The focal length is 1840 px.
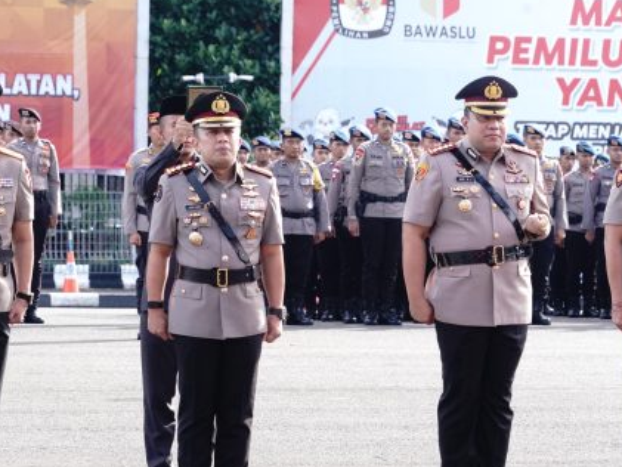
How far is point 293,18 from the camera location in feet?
92.5

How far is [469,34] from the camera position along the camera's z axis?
96.0 feet

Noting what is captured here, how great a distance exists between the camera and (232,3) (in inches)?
1168

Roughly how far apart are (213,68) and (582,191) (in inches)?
359

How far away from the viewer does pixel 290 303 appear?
19.3 metres

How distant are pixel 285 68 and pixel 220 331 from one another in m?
20.2

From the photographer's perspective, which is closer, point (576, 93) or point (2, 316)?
point (2, 316)

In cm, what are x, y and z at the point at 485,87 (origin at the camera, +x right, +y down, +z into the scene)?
(79, -66, 835)

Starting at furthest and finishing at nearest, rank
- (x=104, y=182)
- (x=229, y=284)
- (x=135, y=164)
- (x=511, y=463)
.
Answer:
1. (x=104, y=182)
2. (x=135, y=164)
3. (x=511, y=463)
4. (x=229, y=284)

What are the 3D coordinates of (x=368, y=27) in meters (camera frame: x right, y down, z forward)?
(0.89, -3.19, 28.62)

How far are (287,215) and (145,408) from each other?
10464 millimetres

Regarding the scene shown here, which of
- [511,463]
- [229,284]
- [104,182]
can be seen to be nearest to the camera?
[229,284]

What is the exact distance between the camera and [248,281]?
8301 millimetres

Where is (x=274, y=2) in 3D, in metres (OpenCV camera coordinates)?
(-0.59, -3.70, 29.55)

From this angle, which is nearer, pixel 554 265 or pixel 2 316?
pixel 2 316

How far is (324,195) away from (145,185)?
1081 cm

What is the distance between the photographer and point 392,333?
58.7ft

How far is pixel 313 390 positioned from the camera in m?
12.7

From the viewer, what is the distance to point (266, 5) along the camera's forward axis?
97.1 feet

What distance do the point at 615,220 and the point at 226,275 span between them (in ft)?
6.92

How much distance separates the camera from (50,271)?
2516 cm

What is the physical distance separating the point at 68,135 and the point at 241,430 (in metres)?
18.6

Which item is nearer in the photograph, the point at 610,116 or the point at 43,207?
the point at 43,207
